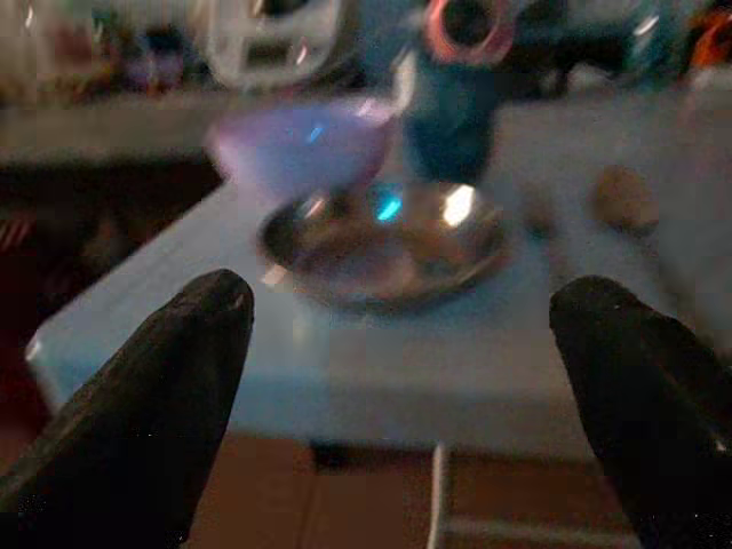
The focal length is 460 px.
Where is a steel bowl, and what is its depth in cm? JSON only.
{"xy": [387, 246], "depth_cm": 26.0}
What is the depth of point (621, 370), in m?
0.075
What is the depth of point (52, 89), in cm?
93.4
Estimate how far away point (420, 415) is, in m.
0.180
